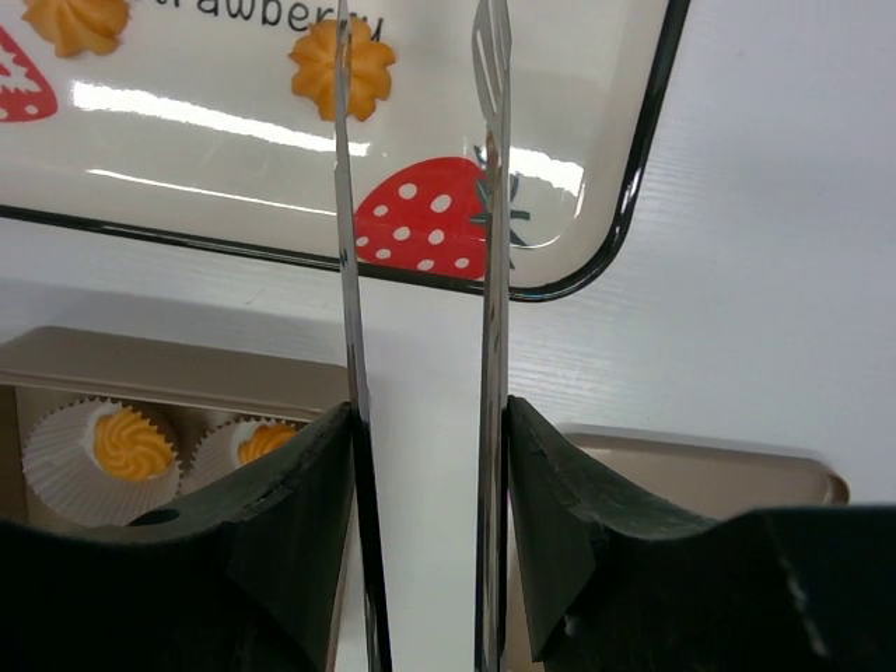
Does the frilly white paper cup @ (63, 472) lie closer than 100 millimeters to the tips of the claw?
No.

